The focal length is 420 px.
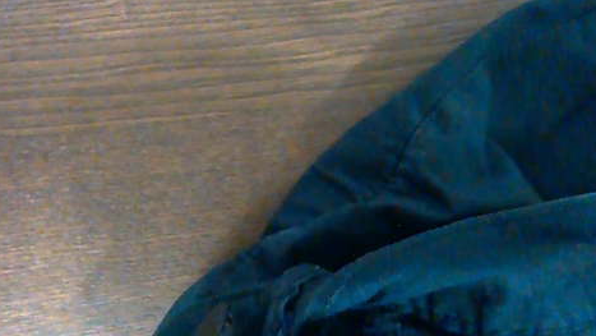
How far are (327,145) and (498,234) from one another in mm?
82

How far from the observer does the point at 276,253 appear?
171 millimetres

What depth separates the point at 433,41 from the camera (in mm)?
203

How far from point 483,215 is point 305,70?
0.101 meters

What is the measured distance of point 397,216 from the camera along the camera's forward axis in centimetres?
18.0

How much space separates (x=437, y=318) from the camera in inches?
6.88

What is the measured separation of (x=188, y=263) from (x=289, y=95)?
9.0 cm

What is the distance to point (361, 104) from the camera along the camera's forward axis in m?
0.197

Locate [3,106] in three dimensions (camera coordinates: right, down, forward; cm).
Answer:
(-13.7, -2.9, 18.4)

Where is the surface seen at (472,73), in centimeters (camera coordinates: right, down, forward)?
(7.7, -4.2, 18.9)

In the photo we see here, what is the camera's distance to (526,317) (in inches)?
6.99

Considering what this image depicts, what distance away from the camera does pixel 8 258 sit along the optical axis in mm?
177

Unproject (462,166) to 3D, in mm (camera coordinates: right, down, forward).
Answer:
(71, 0, 184)

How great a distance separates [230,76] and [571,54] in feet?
0.510

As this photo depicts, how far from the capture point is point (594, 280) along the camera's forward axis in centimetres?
18.3

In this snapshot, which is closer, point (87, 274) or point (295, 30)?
point (87, 274)

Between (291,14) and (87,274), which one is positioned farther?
(291,14)

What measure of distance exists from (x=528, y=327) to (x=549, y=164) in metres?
0.072

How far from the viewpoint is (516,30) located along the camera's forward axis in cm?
19.4

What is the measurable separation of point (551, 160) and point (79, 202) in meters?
0.213

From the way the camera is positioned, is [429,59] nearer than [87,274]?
No
